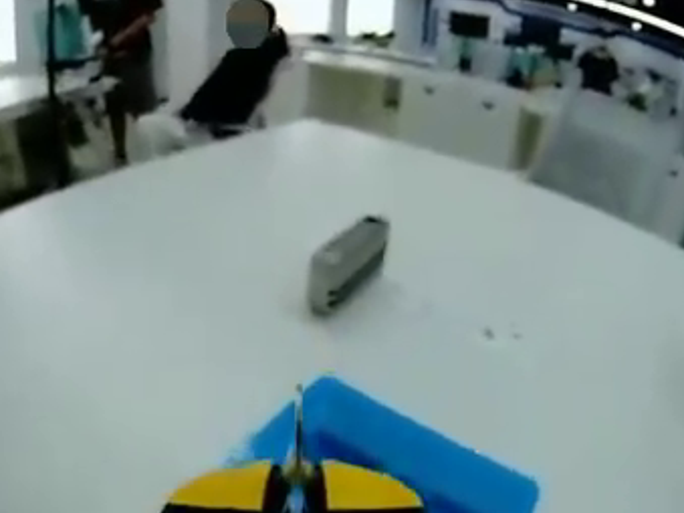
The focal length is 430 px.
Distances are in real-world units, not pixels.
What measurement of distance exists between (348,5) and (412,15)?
1.03 meters

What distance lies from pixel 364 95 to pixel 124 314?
131.10 inches

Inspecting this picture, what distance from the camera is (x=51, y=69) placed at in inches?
49.26

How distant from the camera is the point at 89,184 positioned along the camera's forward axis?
2.134 ft

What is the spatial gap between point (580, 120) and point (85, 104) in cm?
214.6

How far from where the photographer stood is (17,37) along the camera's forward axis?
273.6 cm

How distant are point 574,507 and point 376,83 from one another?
356.1cm

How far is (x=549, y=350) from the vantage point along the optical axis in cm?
41.4

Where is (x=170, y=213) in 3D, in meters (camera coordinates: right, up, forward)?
(-0.249, 0.063, 0.586)

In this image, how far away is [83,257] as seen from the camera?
0.46m

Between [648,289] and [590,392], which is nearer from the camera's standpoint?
[590,392]

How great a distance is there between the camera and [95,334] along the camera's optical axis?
0.36 meters

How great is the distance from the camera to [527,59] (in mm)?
4546

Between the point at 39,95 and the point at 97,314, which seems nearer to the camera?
the point at 97,314

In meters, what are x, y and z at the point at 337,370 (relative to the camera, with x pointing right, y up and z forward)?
(-0.002, -0.100, 0.366)

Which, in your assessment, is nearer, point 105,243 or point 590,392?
point 590,392

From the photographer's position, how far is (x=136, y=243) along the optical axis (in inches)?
19.90
